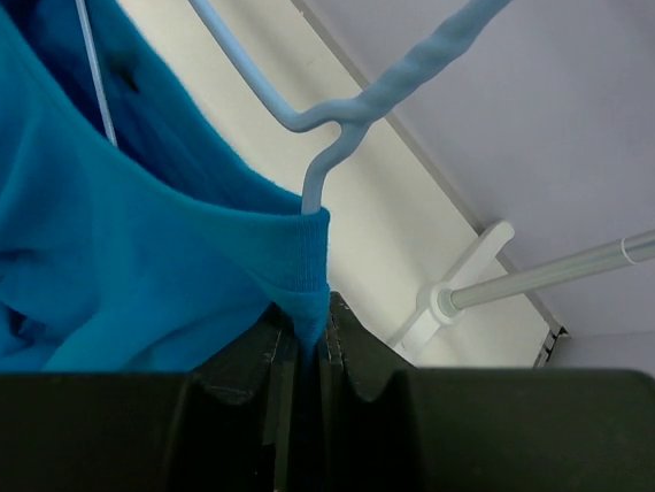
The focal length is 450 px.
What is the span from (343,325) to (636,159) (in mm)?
547

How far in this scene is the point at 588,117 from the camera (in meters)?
0.52

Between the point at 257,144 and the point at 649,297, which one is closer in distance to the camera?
the point at 257,144

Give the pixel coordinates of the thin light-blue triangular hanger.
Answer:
(321, 173)

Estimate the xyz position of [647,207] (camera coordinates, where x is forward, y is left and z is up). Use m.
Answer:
(0.543, -0.377, 0.046)

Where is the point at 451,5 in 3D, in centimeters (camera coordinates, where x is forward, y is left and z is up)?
(52.1, -14.3, 27.9)

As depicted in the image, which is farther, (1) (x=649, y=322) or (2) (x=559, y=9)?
(1) (x=649, y=322)

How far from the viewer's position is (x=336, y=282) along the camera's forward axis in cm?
53.3

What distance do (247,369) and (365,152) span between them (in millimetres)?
549

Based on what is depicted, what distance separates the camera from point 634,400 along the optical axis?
32 millimetres

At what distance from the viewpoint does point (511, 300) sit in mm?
680

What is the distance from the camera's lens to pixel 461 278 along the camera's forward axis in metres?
0.61

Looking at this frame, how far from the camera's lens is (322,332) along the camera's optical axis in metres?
0.10

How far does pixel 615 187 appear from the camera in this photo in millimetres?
549

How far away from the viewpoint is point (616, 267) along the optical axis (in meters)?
0.39

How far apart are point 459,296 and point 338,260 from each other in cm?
15.2

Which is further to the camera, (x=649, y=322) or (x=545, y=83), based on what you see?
(x=649, y=322)

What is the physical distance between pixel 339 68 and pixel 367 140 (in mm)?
109
